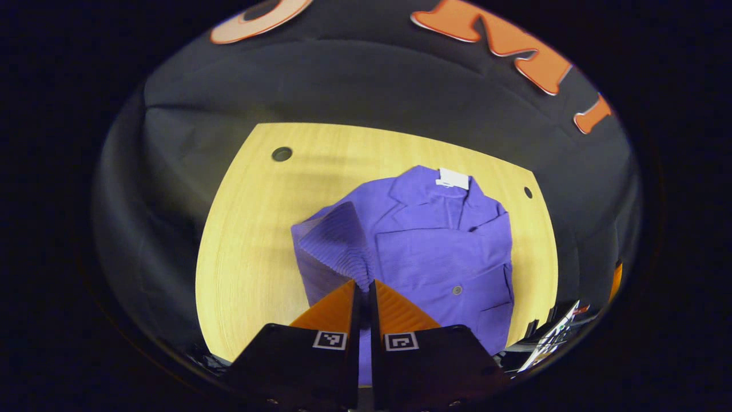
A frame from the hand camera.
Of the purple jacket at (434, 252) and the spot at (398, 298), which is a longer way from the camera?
purple jacket at (434, 252)
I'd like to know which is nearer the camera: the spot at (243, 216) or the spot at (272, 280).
spot at (272, 280)
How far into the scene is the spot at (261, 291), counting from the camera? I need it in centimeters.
28.2
